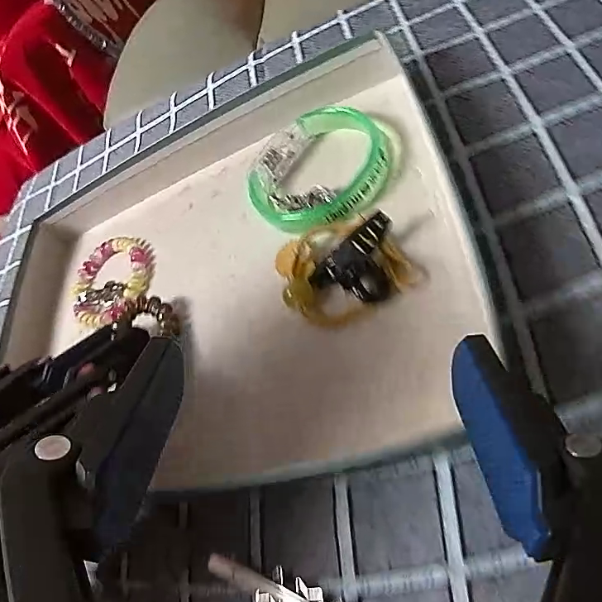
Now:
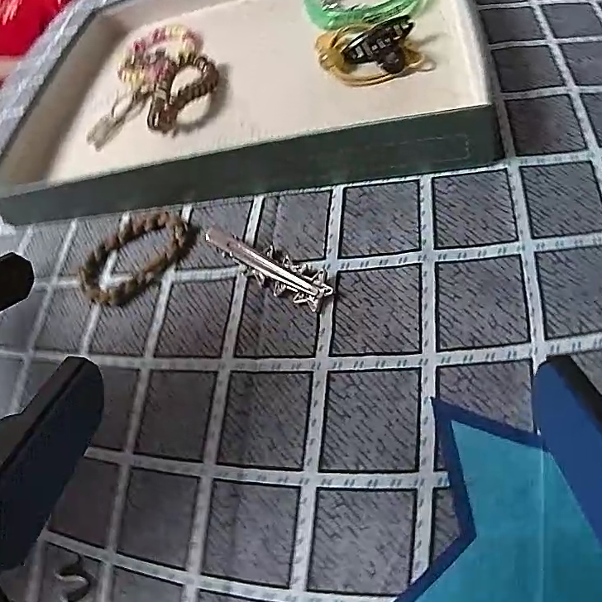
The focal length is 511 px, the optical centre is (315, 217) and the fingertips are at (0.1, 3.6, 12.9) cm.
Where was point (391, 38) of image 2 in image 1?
[365, 247]
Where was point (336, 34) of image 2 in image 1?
[298, 245]
